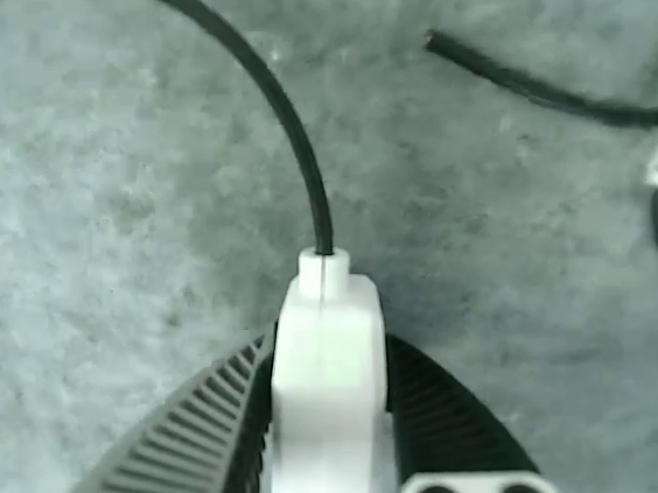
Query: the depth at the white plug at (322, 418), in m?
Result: The white plug at (322, 418) is at a depth of 0.107 m.
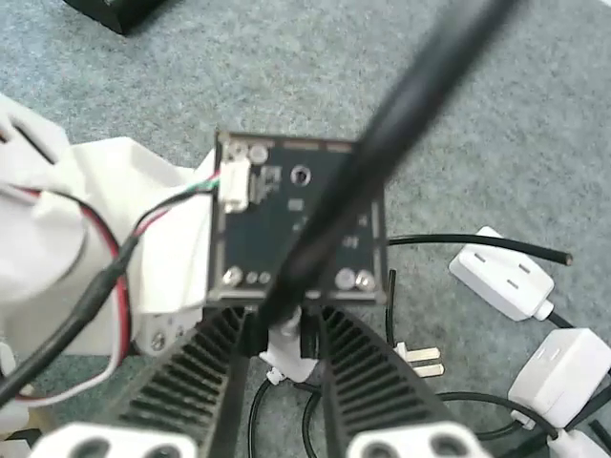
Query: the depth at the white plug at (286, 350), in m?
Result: The white plug at (286, 350) is at a depth of 0.128 m.
